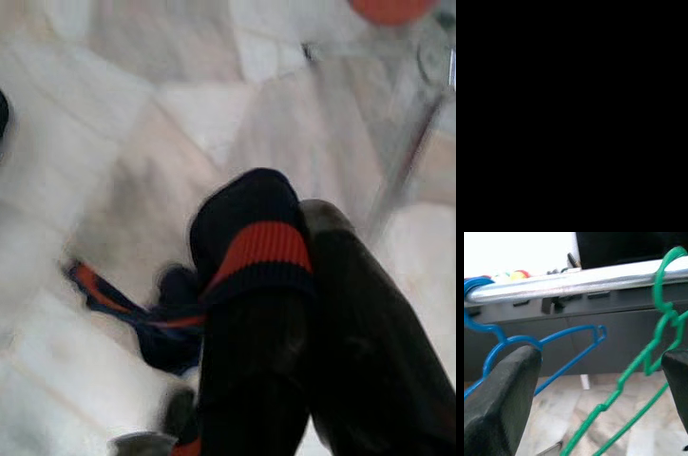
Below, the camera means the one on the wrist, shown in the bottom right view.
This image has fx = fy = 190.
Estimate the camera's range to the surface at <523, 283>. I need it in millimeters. 191mm
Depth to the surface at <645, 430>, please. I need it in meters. 0.87m
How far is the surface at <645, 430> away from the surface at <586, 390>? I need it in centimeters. 38cm
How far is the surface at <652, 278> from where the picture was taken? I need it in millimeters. 148mm
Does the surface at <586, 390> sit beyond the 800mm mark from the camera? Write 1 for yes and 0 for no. 1
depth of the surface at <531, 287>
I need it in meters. 0.19m
